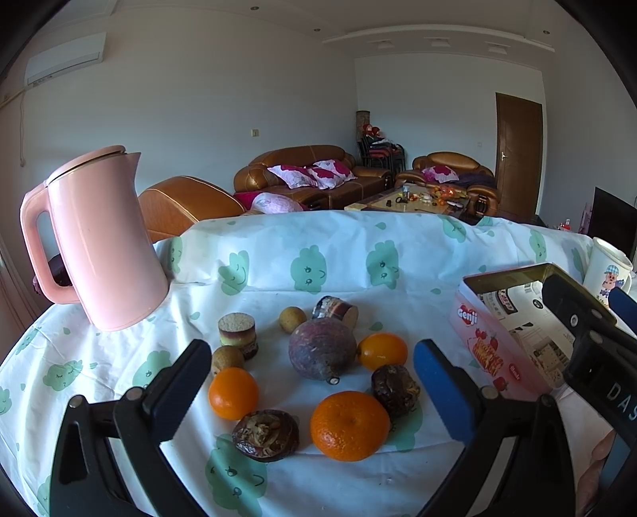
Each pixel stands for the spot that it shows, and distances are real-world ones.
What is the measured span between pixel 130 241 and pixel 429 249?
37.2cm

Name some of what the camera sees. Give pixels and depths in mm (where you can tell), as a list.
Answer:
- purple round fruit [323, 348]: 159 mm
- dark wrinkled fruit [266, 434]: 119 mm
- tablecloth [279, 255]: 305 mm
- pink kettle [100, 239]
- small orange [233, 393]: 143 mm
- pink tin [490, 350]: 154 mm

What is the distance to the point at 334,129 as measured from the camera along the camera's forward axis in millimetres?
3476

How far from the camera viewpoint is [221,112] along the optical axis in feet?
6.687

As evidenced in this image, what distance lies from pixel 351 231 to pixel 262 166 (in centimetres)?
241.9

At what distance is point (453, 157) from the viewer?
306.7 cm

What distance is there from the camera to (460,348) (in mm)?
187

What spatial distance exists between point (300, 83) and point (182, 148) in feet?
6.561

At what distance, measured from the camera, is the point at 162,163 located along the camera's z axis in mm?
1767

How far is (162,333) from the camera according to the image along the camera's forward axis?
0.220m

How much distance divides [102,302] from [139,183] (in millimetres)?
2087

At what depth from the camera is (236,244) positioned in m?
0.308

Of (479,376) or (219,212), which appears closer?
(479,376)

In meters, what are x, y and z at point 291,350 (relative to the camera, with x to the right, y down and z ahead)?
(-0.014, 0.057, 0.170)

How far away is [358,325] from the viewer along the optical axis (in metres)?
0.229

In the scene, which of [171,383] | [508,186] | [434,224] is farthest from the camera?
[508,186]

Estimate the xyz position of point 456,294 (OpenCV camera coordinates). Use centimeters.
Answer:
(14.2, 2.1, 20.6)

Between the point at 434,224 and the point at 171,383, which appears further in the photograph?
the point at 434,224
